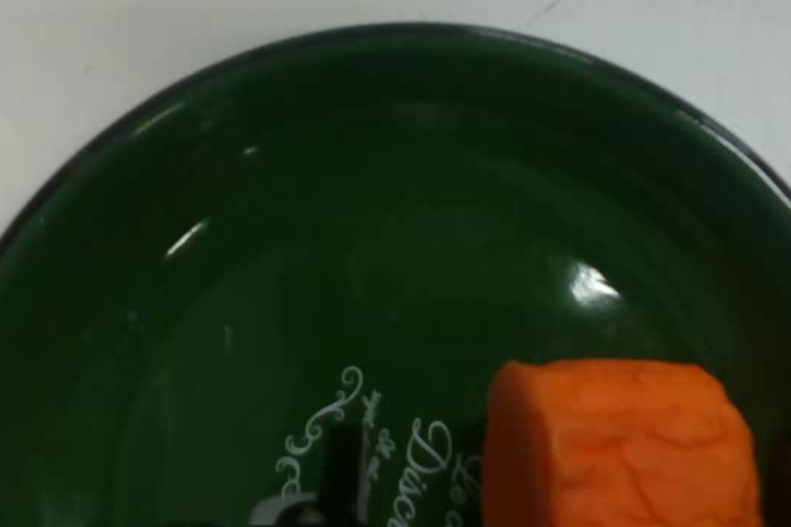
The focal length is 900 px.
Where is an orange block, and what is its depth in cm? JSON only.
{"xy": [625, 472], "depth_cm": 17.6}
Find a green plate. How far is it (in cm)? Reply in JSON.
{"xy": [235, 256], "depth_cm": 24.2}
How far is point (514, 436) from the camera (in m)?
0.192
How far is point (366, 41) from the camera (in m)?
0.237
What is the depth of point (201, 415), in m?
0.232
